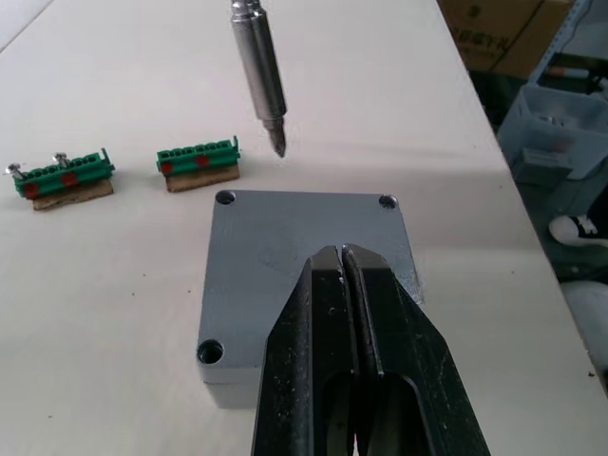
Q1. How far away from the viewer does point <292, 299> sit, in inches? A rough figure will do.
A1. 3 in

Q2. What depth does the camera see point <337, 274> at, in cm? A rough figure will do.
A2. 8 cm

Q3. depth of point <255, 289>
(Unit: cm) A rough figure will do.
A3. 13 cm

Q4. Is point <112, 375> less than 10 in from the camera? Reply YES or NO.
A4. YES

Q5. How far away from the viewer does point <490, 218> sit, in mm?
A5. 238 mm

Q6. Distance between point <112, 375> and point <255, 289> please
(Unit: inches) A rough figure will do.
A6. 3 in

